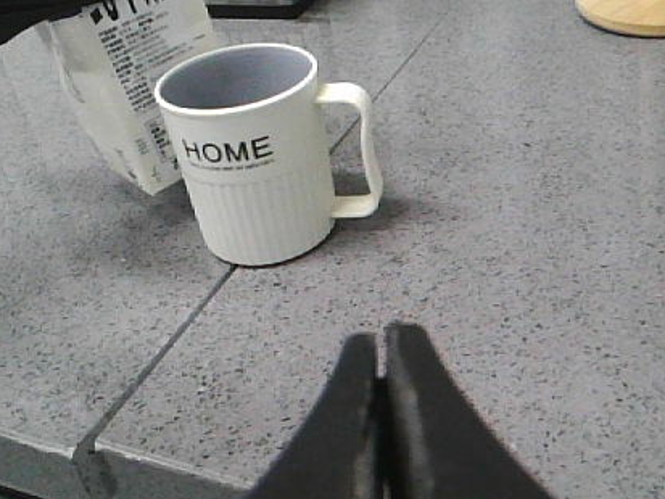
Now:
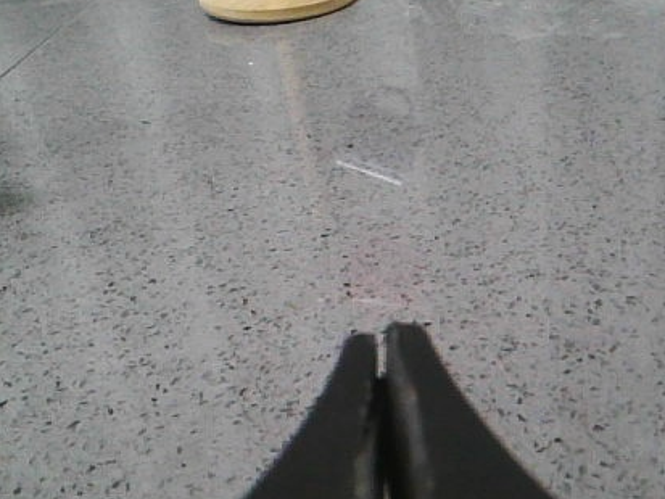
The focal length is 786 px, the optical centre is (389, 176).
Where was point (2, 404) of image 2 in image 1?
hidden
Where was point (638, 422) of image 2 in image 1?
out of view
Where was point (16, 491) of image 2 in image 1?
hidden
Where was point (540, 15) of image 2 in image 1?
out of view
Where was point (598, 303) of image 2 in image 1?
out of view
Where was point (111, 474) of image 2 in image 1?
out of view
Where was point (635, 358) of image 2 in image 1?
out of view
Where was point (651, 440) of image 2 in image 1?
out of view
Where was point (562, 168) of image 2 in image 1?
out of view
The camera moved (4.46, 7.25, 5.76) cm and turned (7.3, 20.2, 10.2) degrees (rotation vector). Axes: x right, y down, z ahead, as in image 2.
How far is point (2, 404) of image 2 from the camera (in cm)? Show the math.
In image 1: hidden, so can't triangulate
Depth: about 23.1 cm
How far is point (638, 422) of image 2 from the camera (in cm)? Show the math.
In image 1: out of view, so can't triangulate
Depth: about 19.8 cm
